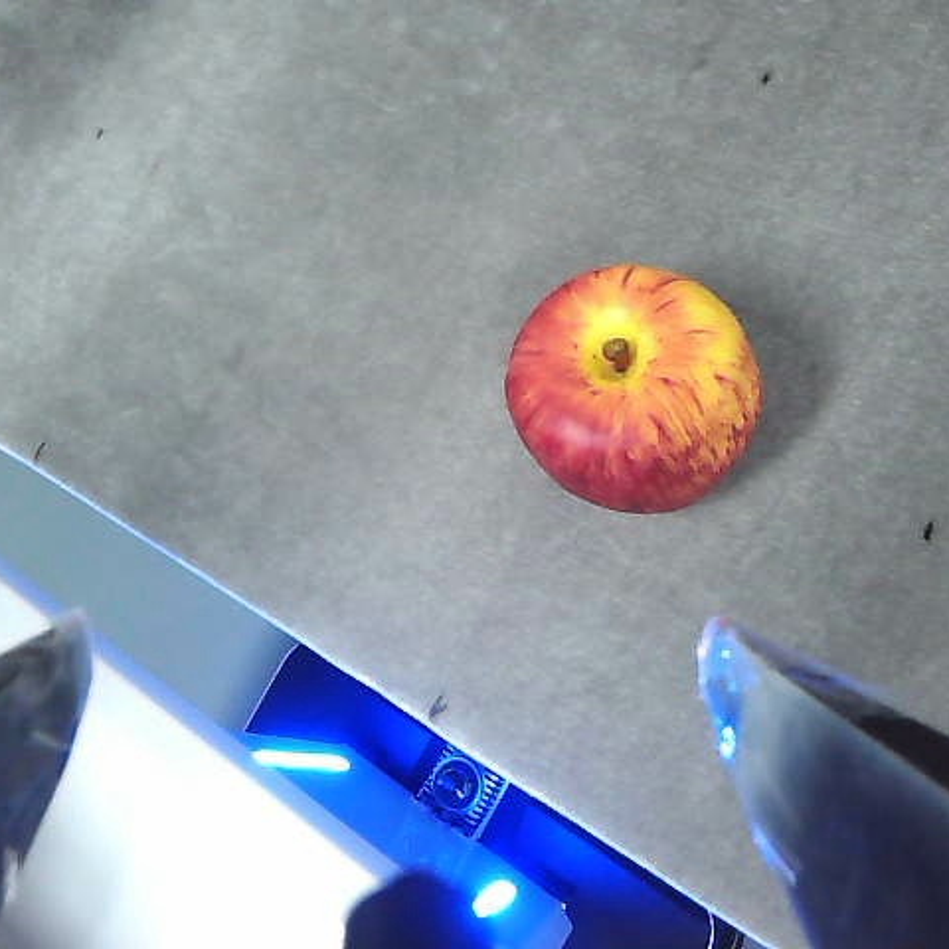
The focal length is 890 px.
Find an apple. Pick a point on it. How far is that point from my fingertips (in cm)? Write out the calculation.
Where the fingertips would meet: pixel (402, 643), depth ≈ 13.4 cm
Apple: pixel (635, 388), depth ≈ 24.5 cm
Forward = object depth - fingertip depth = 24.5 - 13.4 = 11.1 cm
Right of the fingertips ≈ 6.4 cm
Down from the fingertips ≈ -4.9 cm
Straight-line distance = sqrt(forward^2 + right^2 + down^2) = sqrt(11.1^2 + 6.4^2 + (-4.9)^2) = 13.7 cm
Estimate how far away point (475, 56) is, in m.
0.367
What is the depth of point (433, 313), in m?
0.346
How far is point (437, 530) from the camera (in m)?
0.325
